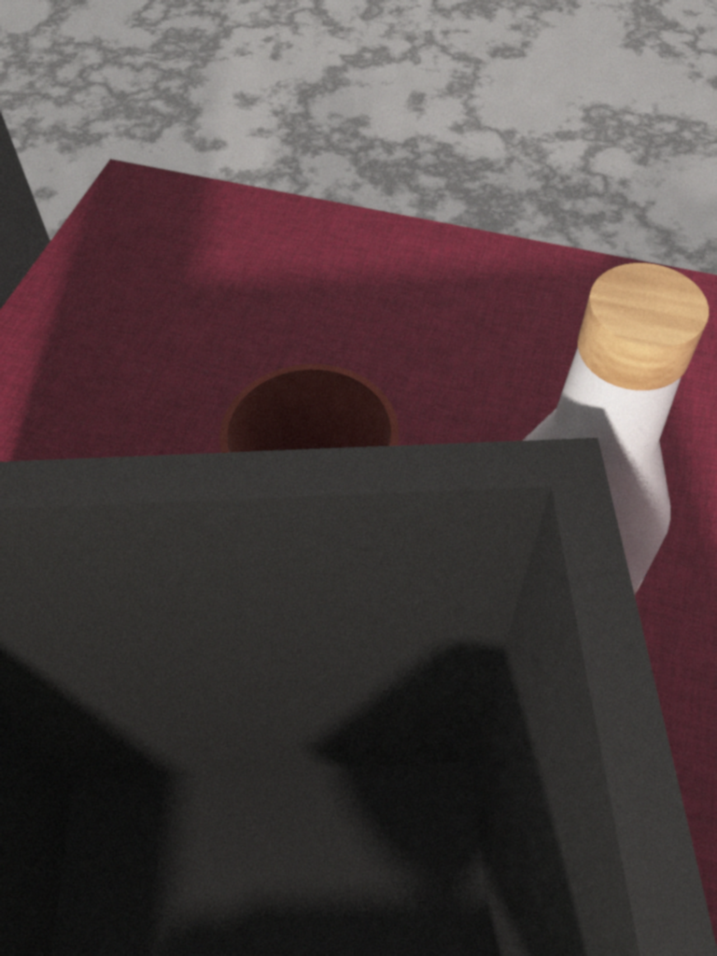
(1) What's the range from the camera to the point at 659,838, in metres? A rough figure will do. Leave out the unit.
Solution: 0.17
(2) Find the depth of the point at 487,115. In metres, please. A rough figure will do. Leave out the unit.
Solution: 1.86
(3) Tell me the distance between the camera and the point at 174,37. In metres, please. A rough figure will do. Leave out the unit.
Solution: 2.04
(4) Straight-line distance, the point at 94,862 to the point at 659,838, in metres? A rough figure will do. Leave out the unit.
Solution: 0.28
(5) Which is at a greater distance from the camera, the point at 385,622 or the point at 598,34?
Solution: point at 598,34
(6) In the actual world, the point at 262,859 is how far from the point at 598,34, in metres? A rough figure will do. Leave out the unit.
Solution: 2.09
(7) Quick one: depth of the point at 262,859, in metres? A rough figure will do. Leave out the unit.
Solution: 0.37
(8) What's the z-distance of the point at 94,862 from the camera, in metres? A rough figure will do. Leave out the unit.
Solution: 0.37
